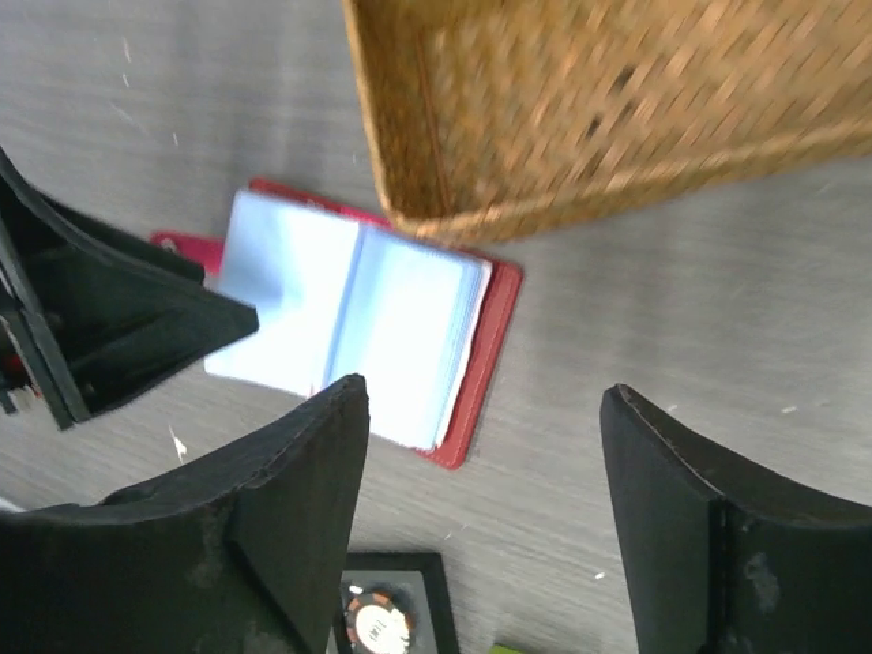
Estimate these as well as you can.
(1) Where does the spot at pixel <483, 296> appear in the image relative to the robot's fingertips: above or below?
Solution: Above
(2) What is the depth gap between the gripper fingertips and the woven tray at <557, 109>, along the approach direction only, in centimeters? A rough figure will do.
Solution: 15 cm
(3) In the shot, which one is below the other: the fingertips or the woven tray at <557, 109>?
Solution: The fingertips
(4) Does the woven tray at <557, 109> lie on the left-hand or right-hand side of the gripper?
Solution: Right
